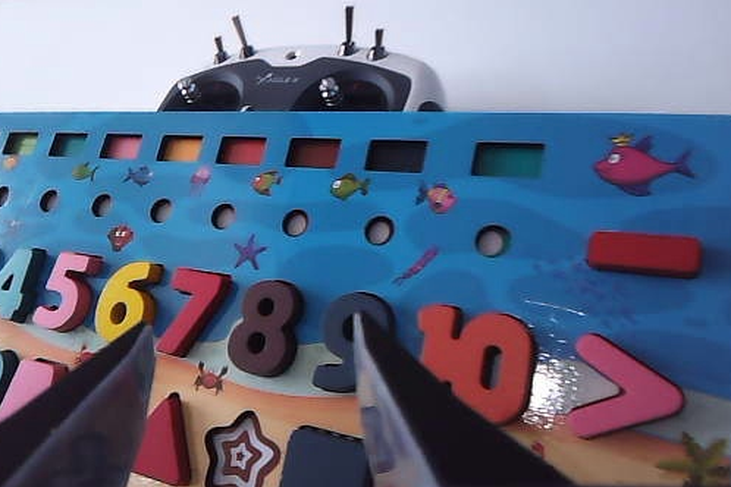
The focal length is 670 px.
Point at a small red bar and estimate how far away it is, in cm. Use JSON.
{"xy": [633, 253], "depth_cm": 21.8}
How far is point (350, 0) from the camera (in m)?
0.509
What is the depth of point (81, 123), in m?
0.370
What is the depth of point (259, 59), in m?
0.380
